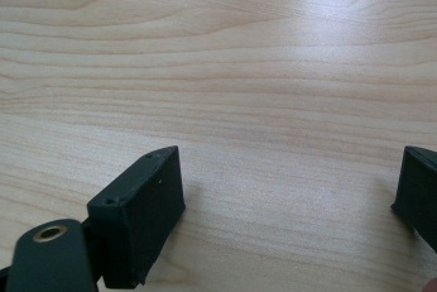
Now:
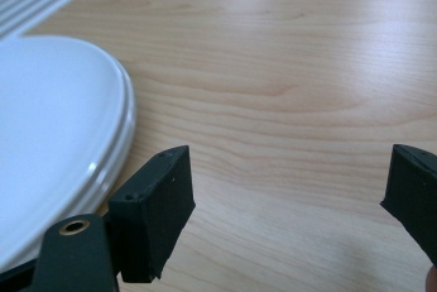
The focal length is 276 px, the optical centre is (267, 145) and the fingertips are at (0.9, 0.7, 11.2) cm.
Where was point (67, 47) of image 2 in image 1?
out of view
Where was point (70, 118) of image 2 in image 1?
out of view
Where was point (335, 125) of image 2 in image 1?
[136, 38]
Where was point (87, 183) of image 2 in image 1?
out of view
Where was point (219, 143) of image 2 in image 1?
out of view
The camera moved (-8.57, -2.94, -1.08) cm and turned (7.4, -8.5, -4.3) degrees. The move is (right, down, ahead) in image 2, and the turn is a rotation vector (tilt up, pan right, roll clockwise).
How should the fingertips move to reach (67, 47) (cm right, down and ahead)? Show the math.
Same point in image 1: out of view, so can't triangulate
Depth ≈ 20.5 cm
Right of the camera ≈ -15.0 cm
Down from the camera ≈ -7.4 cm
From the fingertips = (right, down, depth) - fingertips = (-15.0, -7.4, 20.5) - (0.9, 0.7, 11.2) = (-15.9, -8.1, 9.3) cm
Between the fingers? no
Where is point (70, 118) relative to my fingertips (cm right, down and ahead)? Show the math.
Same point in image 1: out of view, so can't triangulate
Depth ≈ 18.0 cm
Right of the camera ≈ -13.0 cm
Down from the camera ≈ -1.8 cm
From the fingertips = (right, down, depth) - fingertips = (-13.0, -1.8, 18.0) - (0.9, 0.7, 11.2) = (-13.9, -2.5, 6.8) cm
Between the fingers? no
